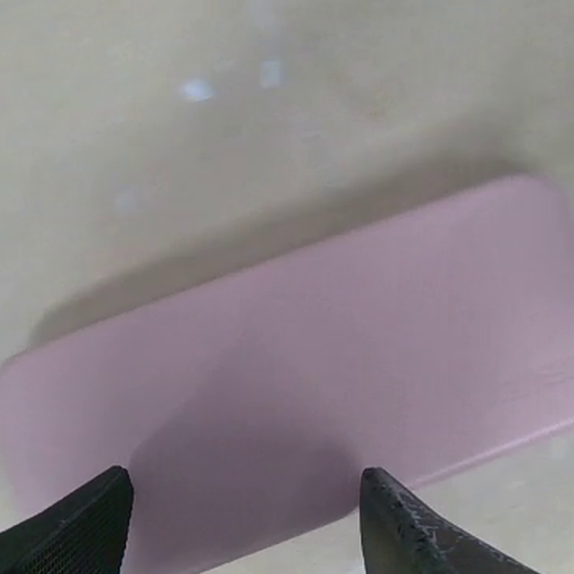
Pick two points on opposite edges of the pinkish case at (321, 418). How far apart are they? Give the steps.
Actual size ≈ 6.4 cm
Opposite edges: (263, 264), (354, 506)
Apparent size = sqrt((354 - 263)^2 + (506 - 264)^2) = 259 px
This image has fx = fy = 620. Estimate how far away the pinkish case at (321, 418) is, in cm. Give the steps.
Distance from the camera = focal length * actual size / apparent size = 620 * 6.4 / 259 = 15.3 cm
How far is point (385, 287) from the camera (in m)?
0.15
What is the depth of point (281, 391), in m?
0.15
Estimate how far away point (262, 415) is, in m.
0.15
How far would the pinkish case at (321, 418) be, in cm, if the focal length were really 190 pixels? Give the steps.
Distance from the camera = focal length * actual size / apparent size = 190 * 6.4 / 259 = 4.7 cm
